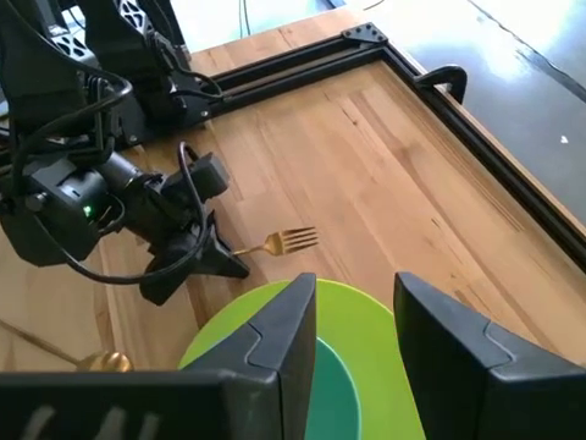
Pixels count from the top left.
How far do you reckon the surface at [344, 238] is from the surface at [560, 158], in m? Answer: 1.619 m.
Estimate, in the real 3D scene, the distance from the surface at [479, 87] to the surface at [501, 50]. I need it in m. Answer: 0.361 m.
From where this photo was taken, how far away is the surface at [523, 246], in m? Answer: 0.446 m.
